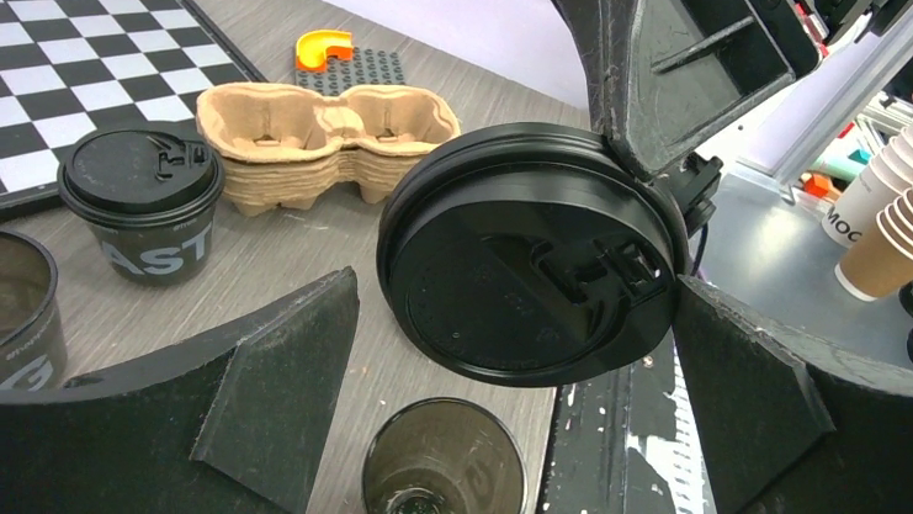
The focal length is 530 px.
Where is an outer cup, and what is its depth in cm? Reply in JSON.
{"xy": [869, 194], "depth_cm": 69.8}
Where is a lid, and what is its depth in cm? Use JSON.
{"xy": [139, 171], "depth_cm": 33.5}
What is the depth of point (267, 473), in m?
0.10
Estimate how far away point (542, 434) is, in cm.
41.4
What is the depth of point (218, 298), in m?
0.40
